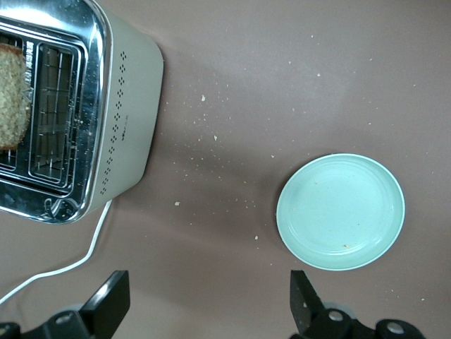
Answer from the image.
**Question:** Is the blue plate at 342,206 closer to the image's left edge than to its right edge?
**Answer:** no

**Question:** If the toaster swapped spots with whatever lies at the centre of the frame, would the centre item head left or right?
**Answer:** left

